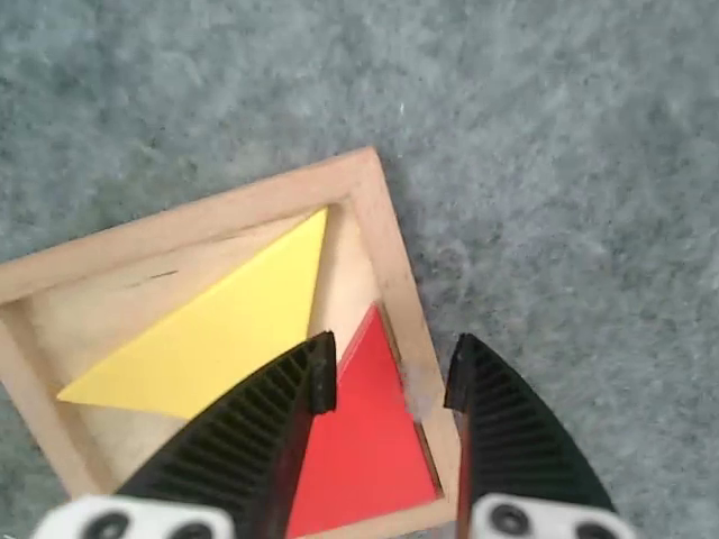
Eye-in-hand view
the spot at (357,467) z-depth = 16.2 cm.
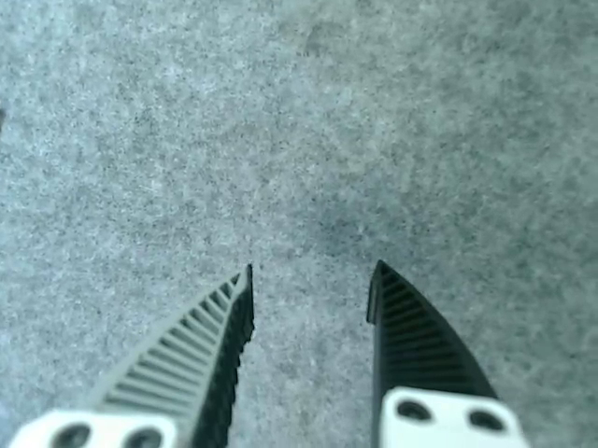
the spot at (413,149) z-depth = 15.4 cm.
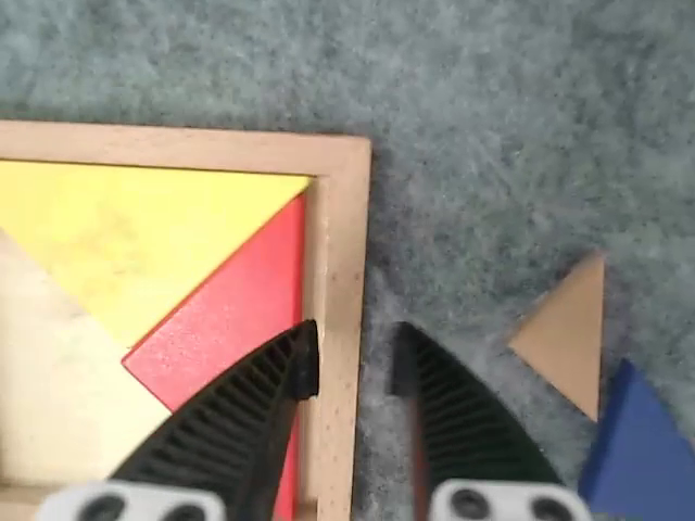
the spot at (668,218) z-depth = 13.2 cm.
